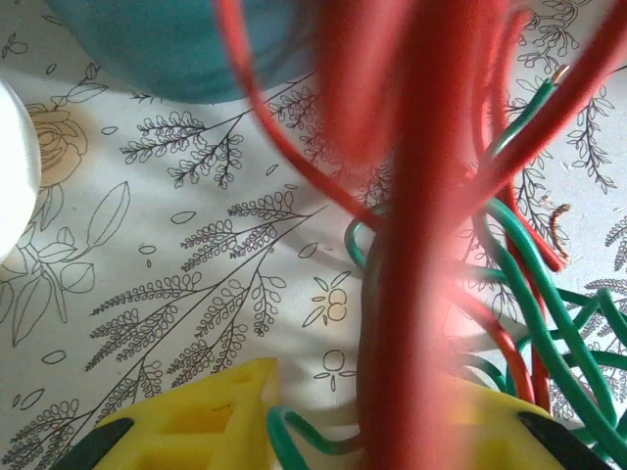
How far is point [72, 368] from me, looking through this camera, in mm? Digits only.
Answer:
95
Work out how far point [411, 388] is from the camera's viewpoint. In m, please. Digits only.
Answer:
0.074
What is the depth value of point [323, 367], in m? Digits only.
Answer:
0.100
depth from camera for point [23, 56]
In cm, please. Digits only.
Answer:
12.0
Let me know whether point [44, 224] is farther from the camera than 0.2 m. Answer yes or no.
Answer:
no
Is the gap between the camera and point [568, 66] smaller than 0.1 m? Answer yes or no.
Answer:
no
